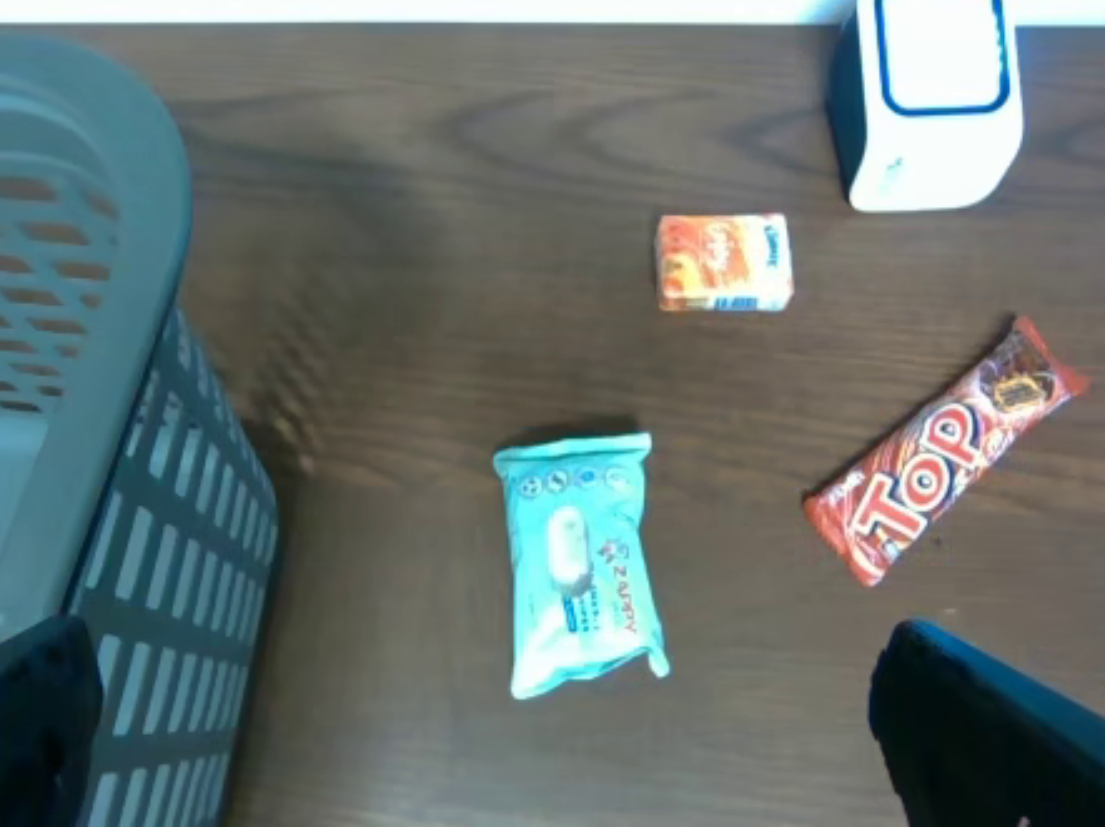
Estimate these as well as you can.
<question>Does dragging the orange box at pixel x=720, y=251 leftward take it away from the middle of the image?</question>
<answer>no</answer>
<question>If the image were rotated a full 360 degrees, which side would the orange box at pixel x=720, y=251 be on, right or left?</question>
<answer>right</answer>
